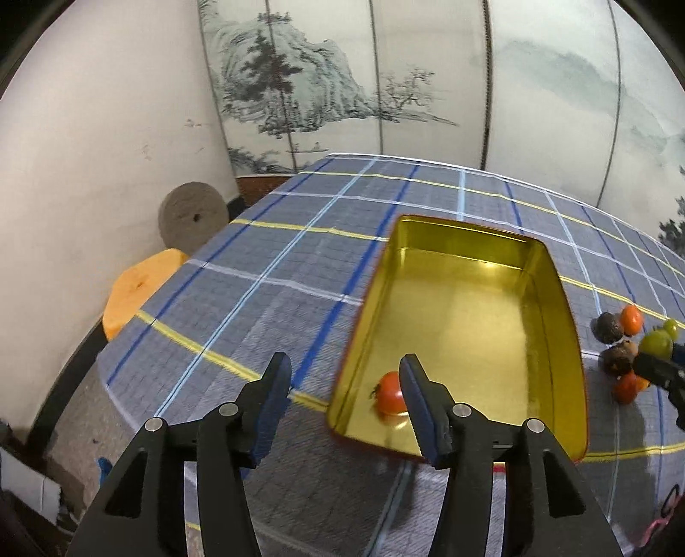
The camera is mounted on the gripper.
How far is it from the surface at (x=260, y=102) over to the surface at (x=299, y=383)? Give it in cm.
From the surface at (x=260, y=102) to the surface at (x=299, y=383) it is 144.0 centimeters.

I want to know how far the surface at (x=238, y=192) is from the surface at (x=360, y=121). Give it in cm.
Between the surface at (x=238, y=192) and the surface at (x=360, y=121), the distance is 102.5 centimeters.

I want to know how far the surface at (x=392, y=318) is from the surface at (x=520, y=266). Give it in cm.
In the real scene, the surface at (x=392, y=318) and the surface at (x=520, y=266) are separated by 17.8 centimeters, point to point.

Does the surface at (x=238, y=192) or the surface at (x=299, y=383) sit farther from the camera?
Out of the surface at (x=238, y=192) and the surface at (x=299, y=383), the one further from the camera is the surface at (x=238, y=192).

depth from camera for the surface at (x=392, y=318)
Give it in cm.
In camera coordinates, the surface at (x=392, y=318) has a depth of 23.8 centimeters.

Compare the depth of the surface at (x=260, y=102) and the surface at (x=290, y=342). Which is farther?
Between the surface at (x=260, y=102) and the surface at (x=290, y=342), the one lying at greater depth is the surface at (x=260, y=102).

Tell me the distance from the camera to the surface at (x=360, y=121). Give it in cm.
The distance from the camera to the surface at (x=360, y=121) is 100.8 centimeters.

